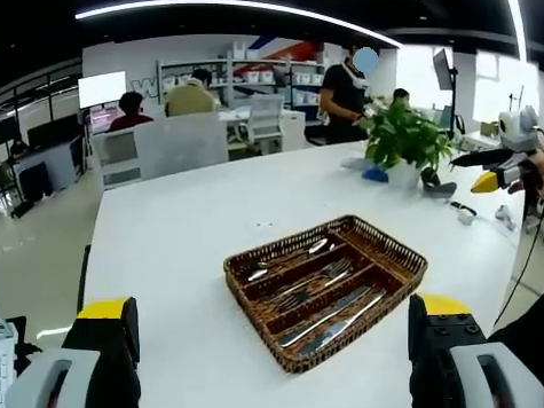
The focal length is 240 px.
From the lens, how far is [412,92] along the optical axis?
14.123 feet

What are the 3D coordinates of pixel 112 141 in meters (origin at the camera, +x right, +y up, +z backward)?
(-1.359, 0.528, -1.694)

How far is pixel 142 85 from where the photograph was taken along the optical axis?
4.075 metres

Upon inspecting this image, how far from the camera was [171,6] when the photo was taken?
2932 mm

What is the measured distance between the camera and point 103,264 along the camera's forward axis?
477 mm

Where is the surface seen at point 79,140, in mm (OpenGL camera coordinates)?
(-3595, 1170, -3348)

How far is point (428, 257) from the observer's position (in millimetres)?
496

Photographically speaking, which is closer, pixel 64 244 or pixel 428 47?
pixel 64 244

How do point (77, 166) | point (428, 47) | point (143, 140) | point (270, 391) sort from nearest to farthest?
point (270, 391) → point (143, 140) → point (77, 166) → point (428, 47)

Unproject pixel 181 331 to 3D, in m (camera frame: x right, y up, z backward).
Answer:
(-0.150, -0.216, -0.346)

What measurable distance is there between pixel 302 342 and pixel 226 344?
0.121 metres

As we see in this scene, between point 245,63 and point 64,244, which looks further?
point 245,63

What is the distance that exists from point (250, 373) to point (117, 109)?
3.087m

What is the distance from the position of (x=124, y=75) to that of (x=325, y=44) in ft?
16.081

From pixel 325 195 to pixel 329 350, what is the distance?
1.918 ft

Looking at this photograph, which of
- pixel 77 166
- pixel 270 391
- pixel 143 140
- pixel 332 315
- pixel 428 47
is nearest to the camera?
pixel 270 391

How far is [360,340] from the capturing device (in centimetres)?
33.0

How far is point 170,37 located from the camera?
3843 mm

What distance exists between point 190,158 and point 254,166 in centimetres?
32.6

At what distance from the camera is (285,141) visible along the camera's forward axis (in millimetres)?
3063

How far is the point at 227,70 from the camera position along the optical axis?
457.8cm

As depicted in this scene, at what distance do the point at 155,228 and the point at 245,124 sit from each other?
95.32 inches

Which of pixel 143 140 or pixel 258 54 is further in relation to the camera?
pixel 258 54
